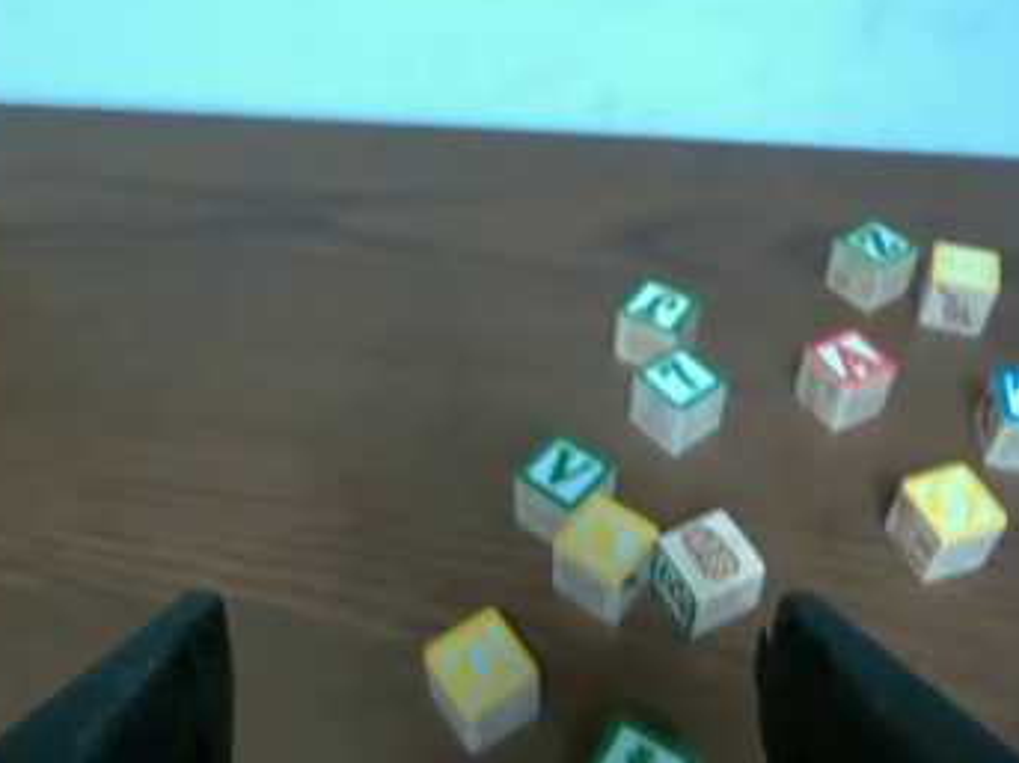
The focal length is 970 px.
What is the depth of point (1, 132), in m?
0.649
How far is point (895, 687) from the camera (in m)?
0.074
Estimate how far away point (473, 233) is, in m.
0.548
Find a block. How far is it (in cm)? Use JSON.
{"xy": [485, 678], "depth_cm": 32.7}
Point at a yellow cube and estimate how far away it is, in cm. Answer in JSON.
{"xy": [604, 544], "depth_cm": 36.2}
